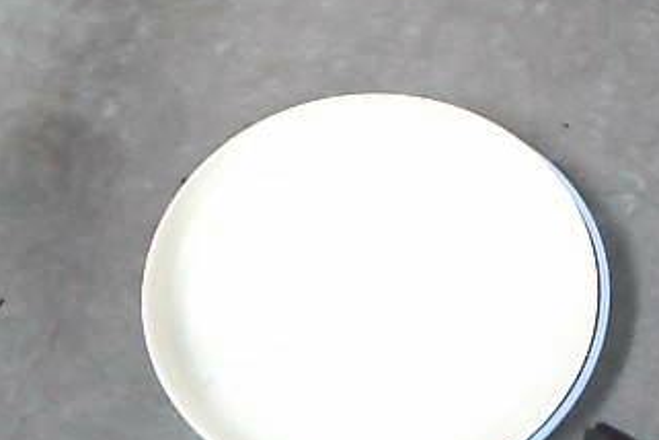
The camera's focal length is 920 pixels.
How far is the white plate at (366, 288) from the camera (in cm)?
42.3
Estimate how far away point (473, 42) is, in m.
0.51
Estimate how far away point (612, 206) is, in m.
0.44
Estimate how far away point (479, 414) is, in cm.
39.7
